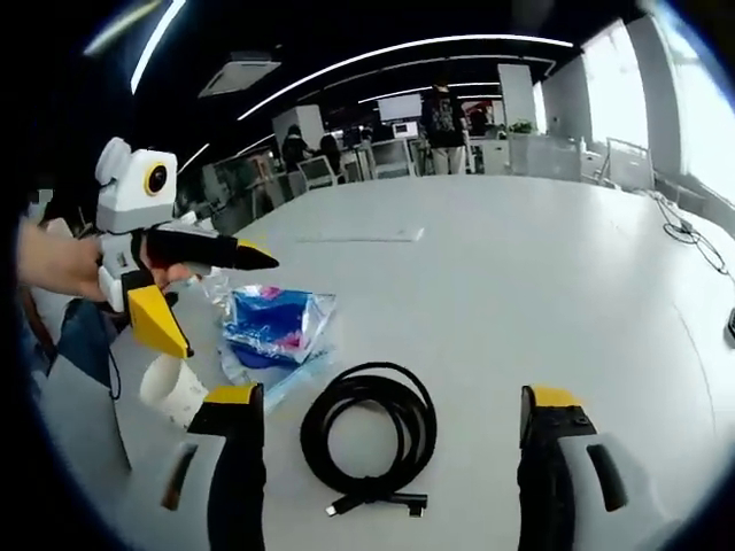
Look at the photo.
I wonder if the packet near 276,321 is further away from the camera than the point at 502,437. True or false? true
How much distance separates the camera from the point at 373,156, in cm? 249.8 centimetres
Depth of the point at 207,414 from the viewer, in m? 0.065 metres
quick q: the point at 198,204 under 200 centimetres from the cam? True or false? false
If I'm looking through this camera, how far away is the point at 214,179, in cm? 391.6 centimetres
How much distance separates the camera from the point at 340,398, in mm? 184 millimetres
